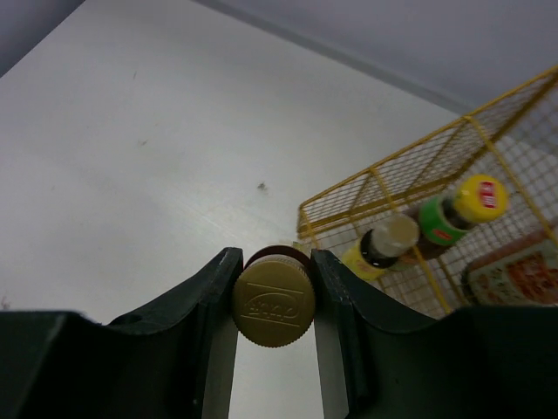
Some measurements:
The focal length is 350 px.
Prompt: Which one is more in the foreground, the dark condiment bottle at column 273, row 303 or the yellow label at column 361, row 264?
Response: dark condiment bottle

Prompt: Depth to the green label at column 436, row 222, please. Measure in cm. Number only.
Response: 27

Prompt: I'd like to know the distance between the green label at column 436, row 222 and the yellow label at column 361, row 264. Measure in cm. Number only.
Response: 8

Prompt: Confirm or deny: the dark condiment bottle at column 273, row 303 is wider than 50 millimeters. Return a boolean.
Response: false

